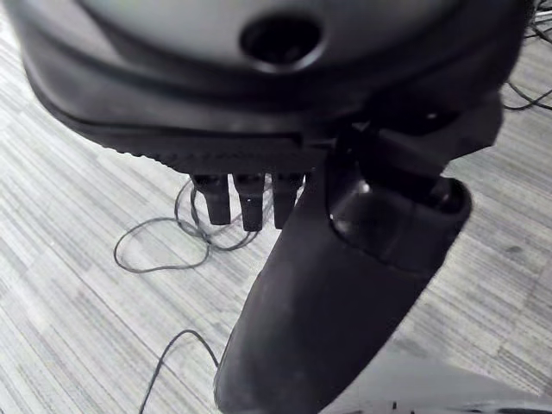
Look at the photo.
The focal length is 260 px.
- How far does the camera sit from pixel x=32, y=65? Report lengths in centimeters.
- Close to 6.3 cm.
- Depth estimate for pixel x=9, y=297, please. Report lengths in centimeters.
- 69.7 cm, roughly.
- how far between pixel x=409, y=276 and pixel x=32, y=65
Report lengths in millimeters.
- roughly 105 mm
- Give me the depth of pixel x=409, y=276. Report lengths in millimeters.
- Roughly 62 mm.
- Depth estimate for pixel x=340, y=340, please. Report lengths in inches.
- Close to 3.0 in.
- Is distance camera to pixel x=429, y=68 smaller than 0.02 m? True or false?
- False.
